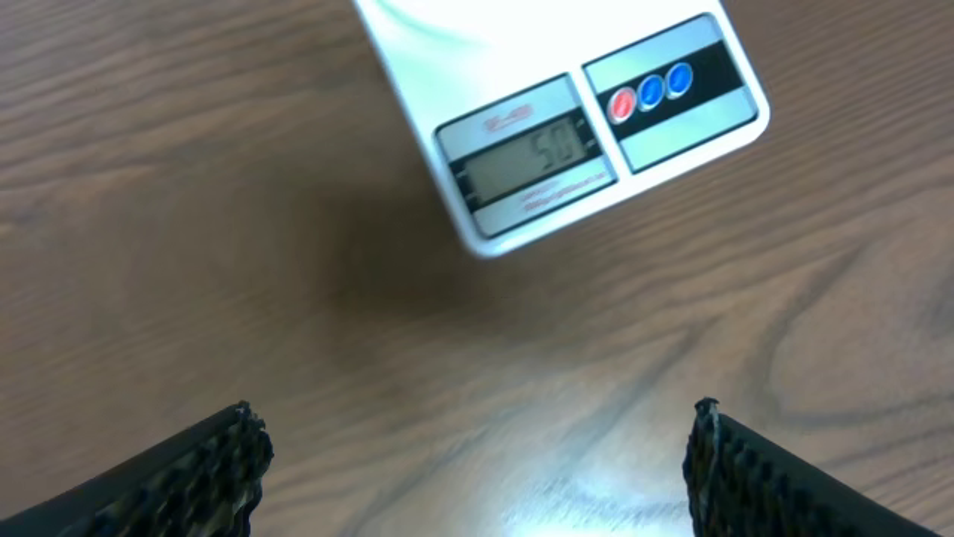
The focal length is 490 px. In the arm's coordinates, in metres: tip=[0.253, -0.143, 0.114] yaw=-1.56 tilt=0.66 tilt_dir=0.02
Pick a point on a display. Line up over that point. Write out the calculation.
Display: pixel (538, 154)
Where the gripper would land: (481, 400)
Gap right in the picture: about 0.025 m
Gap up in the picture: about 0.107 m
Picture right, in the arm's axes = (cos(yaw), sin(yaw)) = (cos(-1.56), sin(-1.56)) = (0.011, -1.000)
Picture up, in the arm's axes = (-sin(yaw), cos(yaw)) = (1.000, 0.011)
Move = gap right * picture right + gap up * picture up = 0.025 * (0.011, -1.000) + 0.107 * (1.000, 0.011) = (0.107, -0.024) m
Goal = tip + move = (0.253, -0.143) + (0.107, -0.024) = (0.360, -0.167) m
Distance to move = sqrt(0.107^2 + (-0.024)^2) = 0.110 m
Already lined up (within 0.02 m)? 0.110 >= 0.02, so no
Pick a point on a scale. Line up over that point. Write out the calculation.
Scale: pixel (574, 99)
Where the gripper would land: (481, 400)
Gap right in the picture: about 0.041 m
Gap up in the picture: about 0.133 m
Picture right, in the arm's axes = (cos(yaw), sin(yaw)) = (cos(-1.56), sin(-1.56)) = (0.011, -1.000)
Picture up, in the arm's axes = (-sin(yaw), cos(yaw)) = (1.000, 0.011)
Move = gap right * picture right + gap up * picture up = 0.041 * (0.011, -1.000) + 0.133 * (1.000, 0.011) = (0.133, -0.040) m
Goal = tip + move = (0.253, -0.143) + (0.133, -0.040) = (0.386, -0.183) m
Distance to move = sqrt(0.133^2 + (-0.040)^2) = 0.139 m
Already lined up (within 0.02 m)? 0.139 >= 0.02, so no
